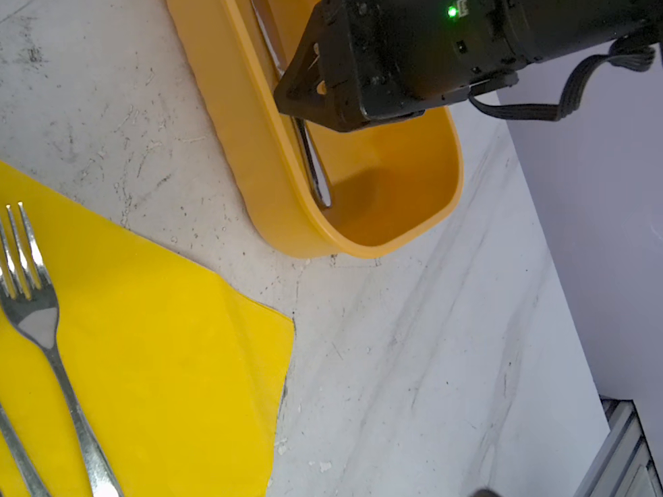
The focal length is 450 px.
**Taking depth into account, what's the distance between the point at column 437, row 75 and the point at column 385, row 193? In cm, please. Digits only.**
13.7

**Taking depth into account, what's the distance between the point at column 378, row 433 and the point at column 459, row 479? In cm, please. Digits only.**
9.7

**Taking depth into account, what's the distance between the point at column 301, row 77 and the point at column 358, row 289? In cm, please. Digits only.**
14.4

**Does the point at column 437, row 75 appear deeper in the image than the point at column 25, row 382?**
Yes.

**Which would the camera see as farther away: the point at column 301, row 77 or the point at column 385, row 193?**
point at column 385, row 193

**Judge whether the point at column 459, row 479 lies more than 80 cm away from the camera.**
No.

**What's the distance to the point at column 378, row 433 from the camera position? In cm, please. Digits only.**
32.7

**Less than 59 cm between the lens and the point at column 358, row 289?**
Yes.

